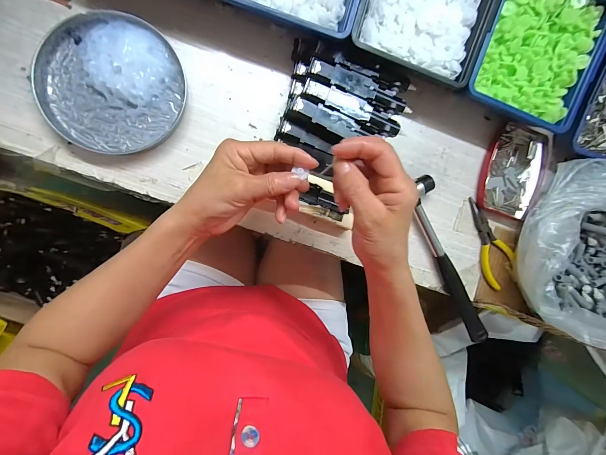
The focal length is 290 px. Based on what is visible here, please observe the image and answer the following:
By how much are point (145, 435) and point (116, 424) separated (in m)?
0.018

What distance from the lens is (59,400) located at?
20.2cm

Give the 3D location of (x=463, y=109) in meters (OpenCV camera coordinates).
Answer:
(0.217, -0.160, 0.402)

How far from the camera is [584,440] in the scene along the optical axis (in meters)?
0.500

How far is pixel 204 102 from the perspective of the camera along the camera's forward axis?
13.32 inches

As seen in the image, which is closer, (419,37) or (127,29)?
(127,29)

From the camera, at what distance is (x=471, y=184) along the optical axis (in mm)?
402

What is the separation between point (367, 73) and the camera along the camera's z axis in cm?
33.5

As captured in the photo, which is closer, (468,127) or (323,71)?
(323,71)

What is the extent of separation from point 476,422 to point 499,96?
1.981 feet

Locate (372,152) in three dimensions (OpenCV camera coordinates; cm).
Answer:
(5.2, -5.7, 22.2)

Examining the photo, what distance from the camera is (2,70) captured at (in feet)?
1.003

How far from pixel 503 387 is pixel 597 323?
1.812 feet

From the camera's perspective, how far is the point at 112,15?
308mm

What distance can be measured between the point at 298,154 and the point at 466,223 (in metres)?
0.276

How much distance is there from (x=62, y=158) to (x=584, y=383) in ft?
3.118

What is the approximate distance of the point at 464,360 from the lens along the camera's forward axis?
0.534 metres

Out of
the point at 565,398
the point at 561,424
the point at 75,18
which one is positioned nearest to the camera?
the point at 75,18

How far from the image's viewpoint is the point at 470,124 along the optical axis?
405mm

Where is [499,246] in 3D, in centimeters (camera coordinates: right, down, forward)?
(26.7, 2.5, 40.4)

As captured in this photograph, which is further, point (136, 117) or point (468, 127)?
point (468, 127)

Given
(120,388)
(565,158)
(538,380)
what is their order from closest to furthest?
(120,388) < (565,158) < (538,380)

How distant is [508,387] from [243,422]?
2.816 feet
